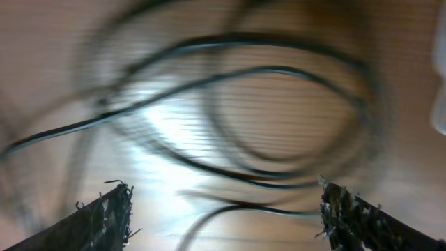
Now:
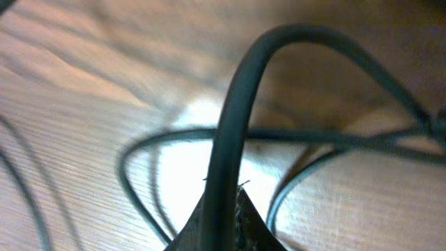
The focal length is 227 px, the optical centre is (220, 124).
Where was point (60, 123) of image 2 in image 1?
out of view
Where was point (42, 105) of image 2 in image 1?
out of view
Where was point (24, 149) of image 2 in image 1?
out of view
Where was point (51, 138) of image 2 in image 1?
out of view
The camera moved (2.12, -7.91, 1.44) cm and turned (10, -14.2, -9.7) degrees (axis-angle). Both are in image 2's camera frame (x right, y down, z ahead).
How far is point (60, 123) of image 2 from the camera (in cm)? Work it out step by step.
Same point in image 1: out of view, so can't triangulate
Estimated depth ≈ 14.2 cm
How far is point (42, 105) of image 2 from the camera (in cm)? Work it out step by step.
Same point in image 1: out of view, so can't triangulate
Estimated depth ≈ 14.1 cm
